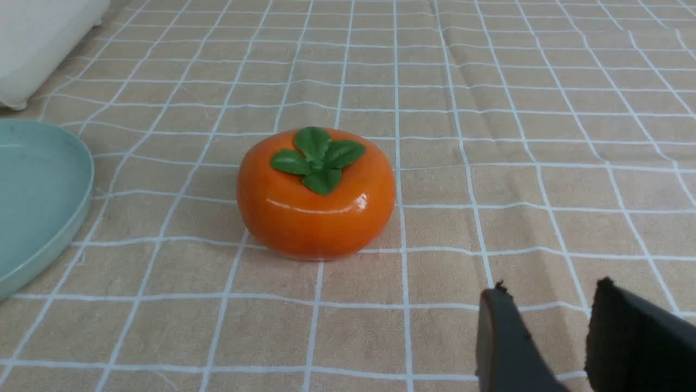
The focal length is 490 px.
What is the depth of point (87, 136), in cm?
37.9
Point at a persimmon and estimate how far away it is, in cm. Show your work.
Pixel: (316, 204)
Edges: (236, 193), (395, 193)
Apparent span = 395 - 236 = 159 px
True span ~ 8.7 cm
Distance from the camera = focal length * true span / apparent span = 490 * 8.7 / 159 = 26.8 cm
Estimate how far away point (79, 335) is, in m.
0.256
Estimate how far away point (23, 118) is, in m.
0.400
